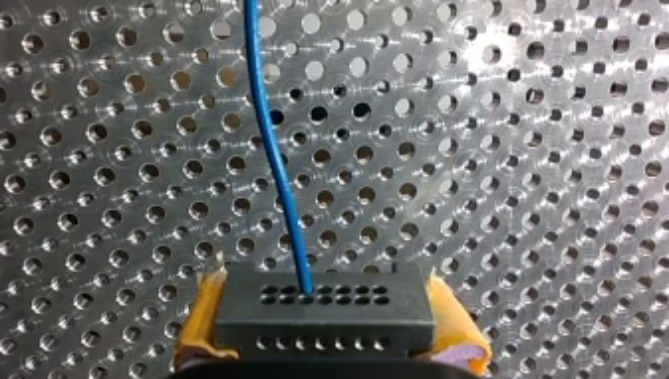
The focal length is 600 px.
Pixel x=398, y=149 sits 28.3 cm from the camera.
The camera sees pixel x=60, y=346 at a depth of 28.9 cm.
The depth of pixel x=247, y=247 is 29.0 cm.
The distance separating pixel x=116, y=127 and pixel x=535, y=36 is roughly 19.3 cm.
Along the camera's viewing axis, pixel x=116, y=127 is 26.7 cm out.
Seen from the camera, pixel x=179, y=308 lies at a depth of 29.1 cm.
